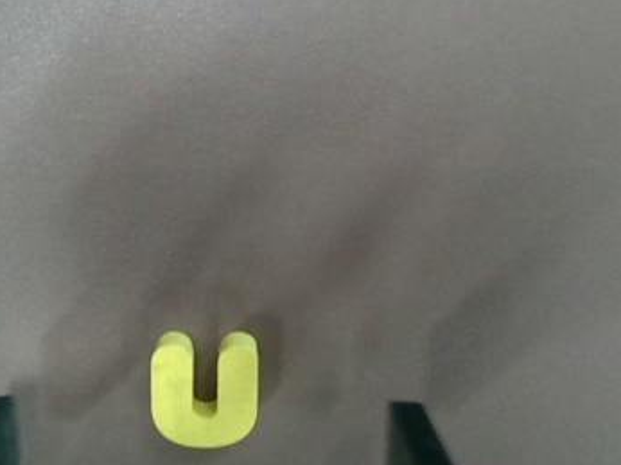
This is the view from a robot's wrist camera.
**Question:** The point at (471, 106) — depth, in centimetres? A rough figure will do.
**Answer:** About 15cm.

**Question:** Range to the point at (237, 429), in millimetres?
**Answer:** About 157mm.

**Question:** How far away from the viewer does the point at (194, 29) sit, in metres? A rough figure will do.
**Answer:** Maybe 0.14m.

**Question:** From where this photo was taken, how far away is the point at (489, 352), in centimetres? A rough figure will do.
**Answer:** It's about 16cm away.

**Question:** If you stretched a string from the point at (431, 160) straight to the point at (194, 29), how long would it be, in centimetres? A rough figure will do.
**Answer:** approx 6cm

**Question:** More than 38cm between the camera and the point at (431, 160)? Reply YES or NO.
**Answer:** NO

